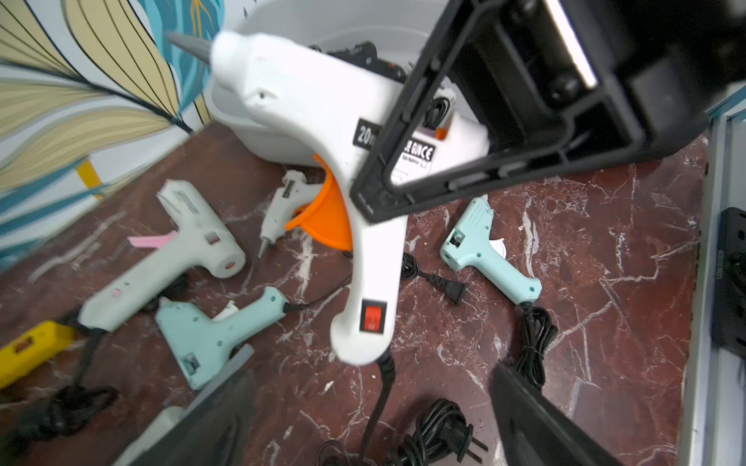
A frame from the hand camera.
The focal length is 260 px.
Is the mint glue gun at x=467, y=248's pixel column index in the image higher than the large white glue gun at x=301, y=91's?
yes
Rotate this picture by 180°. Which side is the large white glue gun at x=301, y=91 on relative to the plug at x=454, y=434, right or left?
right
Which direction should the mint glue gun at x=467, y=248 be pushed, toward the camera or away from the camera, so it ends up the same distance from the lens as the large white glue gun at x=301, y=91?
toward the camera
